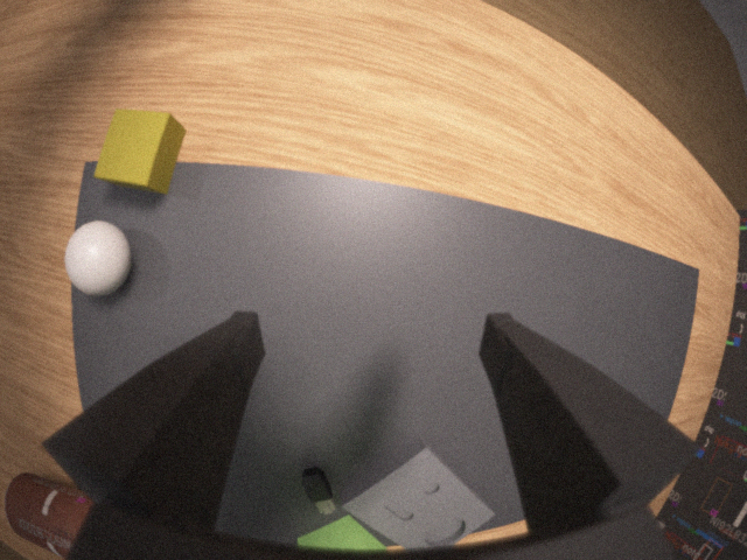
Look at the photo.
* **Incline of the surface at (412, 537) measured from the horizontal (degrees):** 0 deg
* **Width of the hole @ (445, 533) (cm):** 3.6 cm
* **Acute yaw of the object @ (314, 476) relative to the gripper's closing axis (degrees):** 76 deg
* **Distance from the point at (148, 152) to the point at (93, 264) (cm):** 6.5 cm
